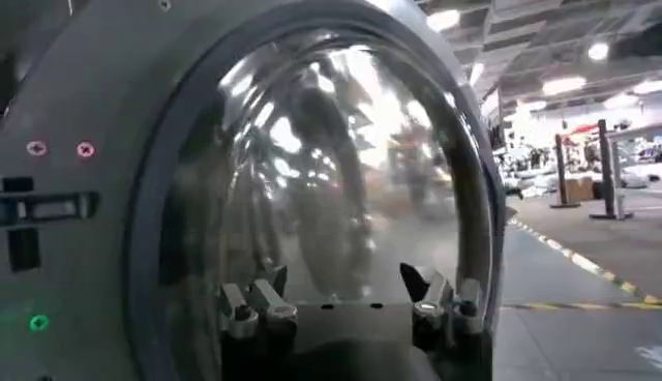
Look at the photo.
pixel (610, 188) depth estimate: 324cm
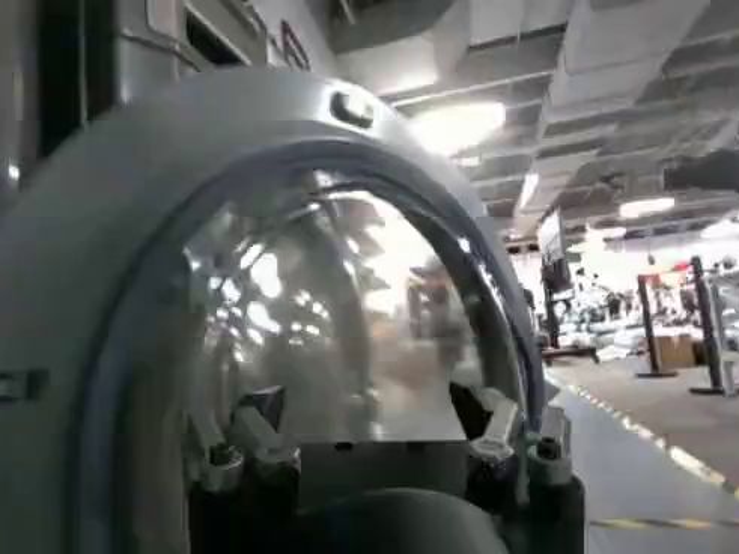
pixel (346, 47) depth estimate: 504cm
